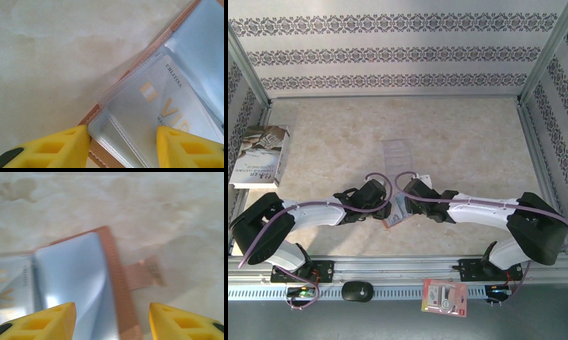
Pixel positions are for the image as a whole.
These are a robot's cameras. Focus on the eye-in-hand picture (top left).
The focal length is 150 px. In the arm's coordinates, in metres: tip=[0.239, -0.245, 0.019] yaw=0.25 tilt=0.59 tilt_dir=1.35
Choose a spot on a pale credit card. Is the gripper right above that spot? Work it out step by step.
Pale credit card: pixel (162, 99)
Going straight down, the gripper lands at: (122, 133)
Error right in the picture ≈ 0.026 m
Error up in the picture ≈ 0.020 m
Picture right, in the arm's axes = (cos(yaw), sin(yaw)) = (cos(0.25), sin(0.25)) = (0.969, 0.247)
Picture up, in the arm's axes = (-sin(yaw), cos(yaw)) = (-0.247, 0.969)
Move = error right × picture right + error up × picture up = 0.026 × (0.969, 0.247) + 0.020 × (-0.247, 0.969) = (0.020, 0.026) m
New position = tip + move = (0.239, -0.245) + (0.020, 0.026) = (0.259, -0.219) m
Length of the move = √(0.020² + 0.026²) = 0.033 m
Lined up (within 0.02 m)? 0.033 ≥ 0.02, so no
